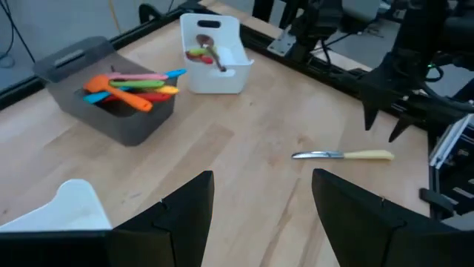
The orange plastic spatula right of the gripper?
Answer:
no
The cream-handled knife right of the gripper?
Answer:
yes
The white bin at [211, 81] right of the gripper?
Answer:
no
What's the forward offset of the cream-handled knife from the fingertips along the tool axis?
Answer:
0.337 m
Moving forward 0.2 m along where it's aimed, does the hand stay short of the orange plastic spatula?
Answer:
yes
